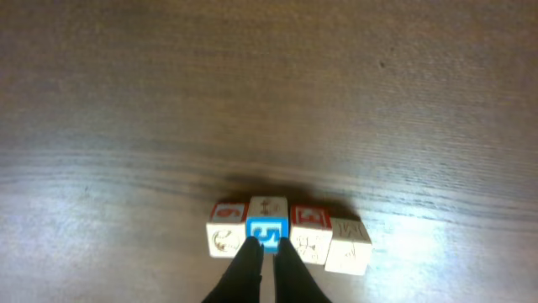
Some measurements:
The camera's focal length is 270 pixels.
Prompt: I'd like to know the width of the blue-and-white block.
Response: 2.9cm.

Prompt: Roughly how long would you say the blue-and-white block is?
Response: 4.1cm.

